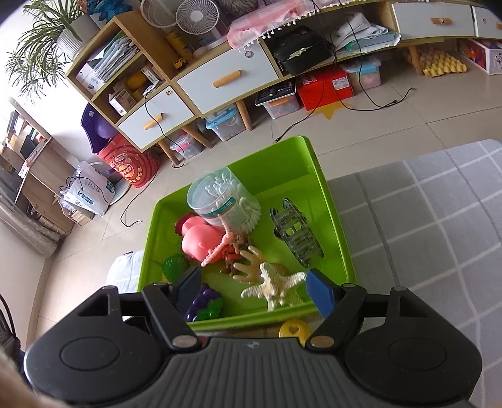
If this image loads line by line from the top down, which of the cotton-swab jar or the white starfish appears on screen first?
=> the cotton-swab jar
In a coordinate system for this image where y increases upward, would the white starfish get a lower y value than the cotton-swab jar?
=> yes
